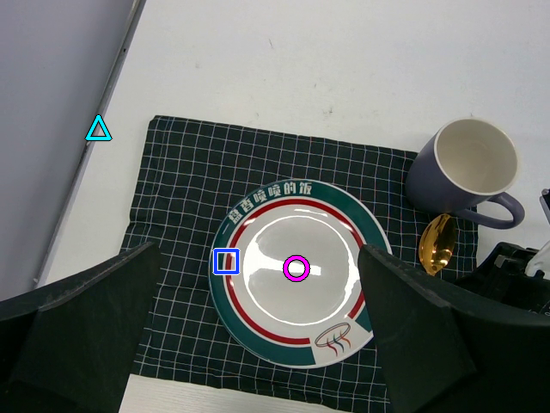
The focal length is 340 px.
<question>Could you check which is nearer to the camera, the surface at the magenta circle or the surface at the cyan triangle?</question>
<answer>The surface at the magenta circle, it seems.</answer>
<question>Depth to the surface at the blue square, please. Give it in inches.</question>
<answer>The depth is 14.3 inches.</answer>
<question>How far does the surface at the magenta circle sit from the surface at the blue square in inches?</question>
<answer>Somewhere around 3.0 inches.</answer>
